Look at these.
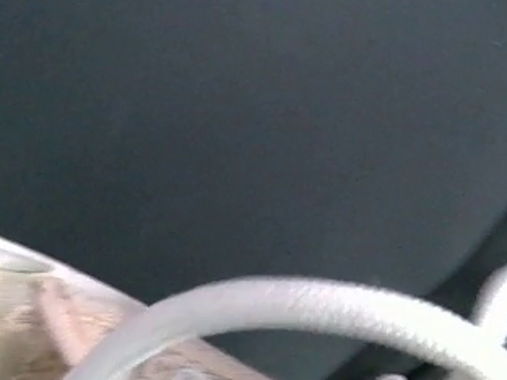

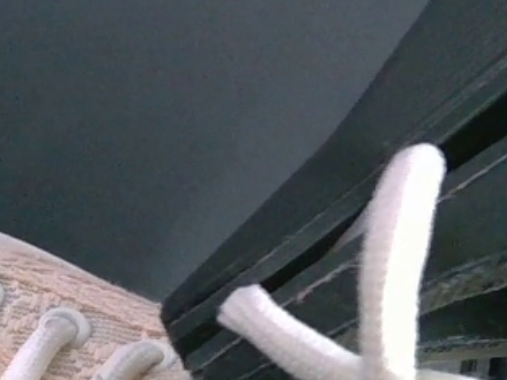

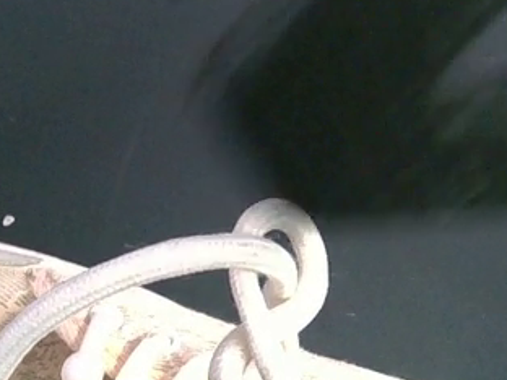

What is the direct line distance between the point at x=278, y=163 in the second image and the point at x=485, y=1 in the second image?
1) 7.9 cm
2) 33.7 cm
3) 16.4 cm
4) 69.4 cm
3)

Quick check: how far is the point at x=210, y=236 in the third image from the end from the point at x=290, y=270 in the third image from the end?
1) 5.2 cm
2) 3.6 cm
2)

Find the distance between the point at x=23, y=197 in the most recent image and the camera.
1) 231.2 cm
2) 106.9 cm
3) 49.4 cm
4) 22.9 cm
4)

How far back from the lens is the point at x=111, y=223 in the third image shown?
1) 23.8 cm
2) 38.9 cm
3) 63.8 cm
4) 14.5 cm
1)

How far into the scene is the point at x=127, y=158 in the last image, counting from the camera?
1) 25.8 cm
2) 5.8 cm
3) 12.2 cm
1)

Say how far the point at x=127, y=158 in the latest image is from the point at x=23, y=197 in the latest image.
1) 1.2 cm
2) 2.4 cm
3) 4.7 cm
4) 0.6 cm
3)

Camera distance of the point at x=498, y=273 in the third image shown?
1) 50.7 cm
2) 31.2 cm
2)

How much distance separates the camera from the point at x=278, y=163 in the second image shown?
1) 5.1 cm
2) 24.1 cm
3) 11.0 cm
2)

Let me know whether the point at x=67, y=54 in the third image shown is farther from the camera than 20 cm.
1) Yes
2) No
1)

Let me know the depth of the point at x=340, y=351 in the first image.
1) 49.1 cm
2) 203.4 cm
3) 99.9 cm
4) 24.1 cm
4)

